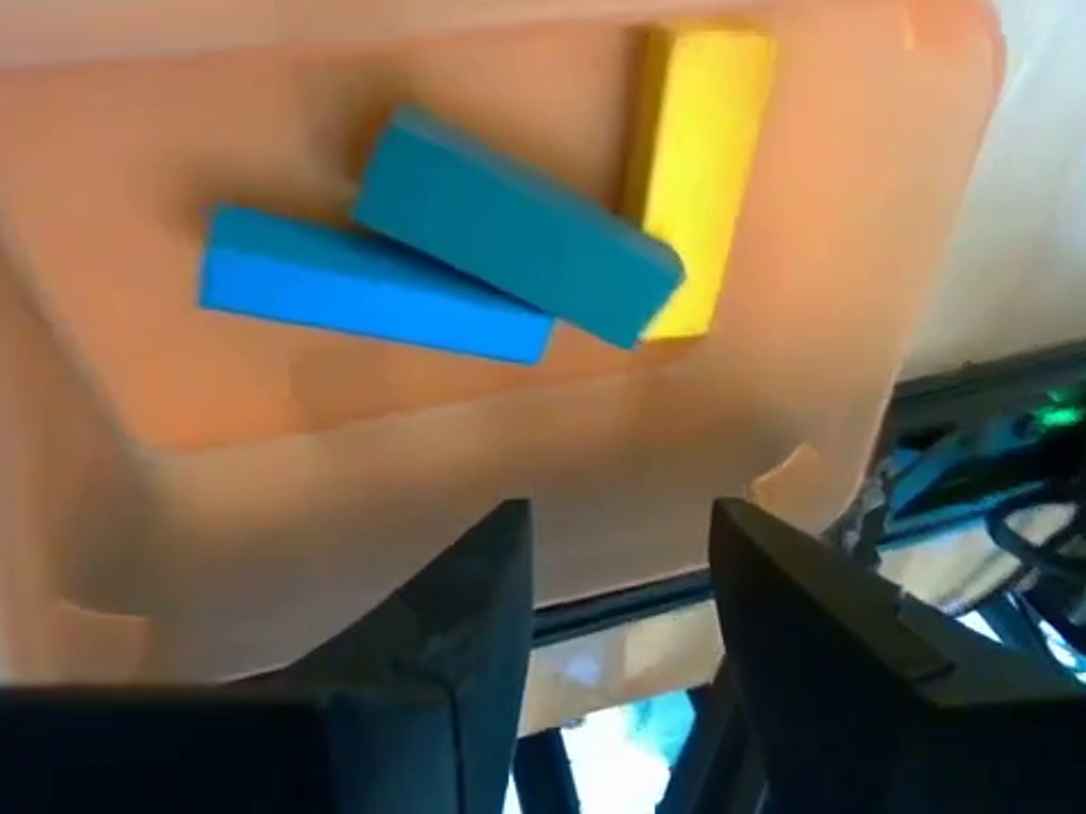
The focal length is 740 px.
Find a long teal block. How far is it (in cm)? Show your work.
Location: (455, 199)
Opposite edges: (370, 157), (666, 304)
Size in the image = √((666 − 370)² + (304 − 157)²) = 330 px
Real size ≈ 7.1 cm
Depth = focal length × real size / size in the image = 740 × 7.1 / 330 = 15.9 cm
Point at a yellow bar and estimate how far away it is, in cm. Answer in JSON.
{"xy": [708, 62], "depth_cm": 15.5}
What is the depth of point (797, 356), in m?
0.195
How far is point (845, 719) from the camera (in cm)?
7.3
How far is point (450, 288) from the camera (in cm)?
16.2
